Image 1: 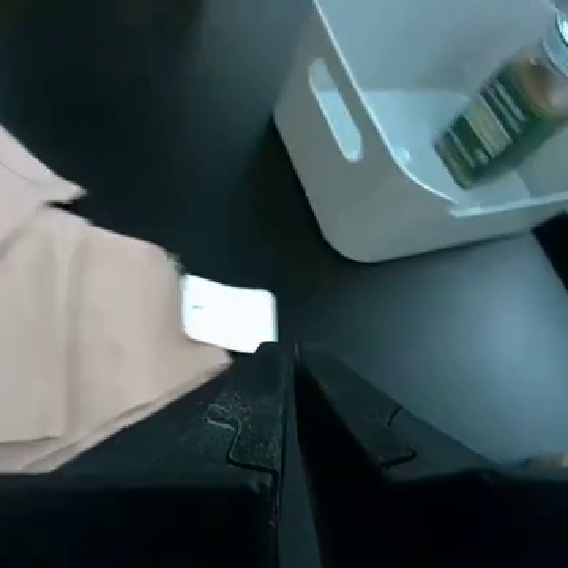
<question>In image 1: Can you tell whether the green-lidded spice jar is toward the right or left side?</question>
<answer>Right</answer>
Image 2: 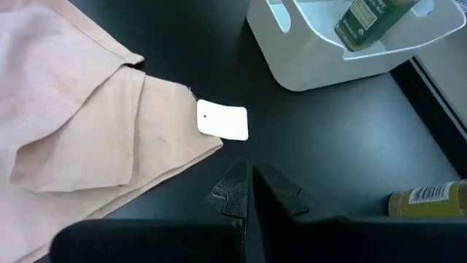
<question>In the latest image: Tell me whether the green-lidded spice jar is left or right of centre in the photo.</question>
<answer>Right</answer>
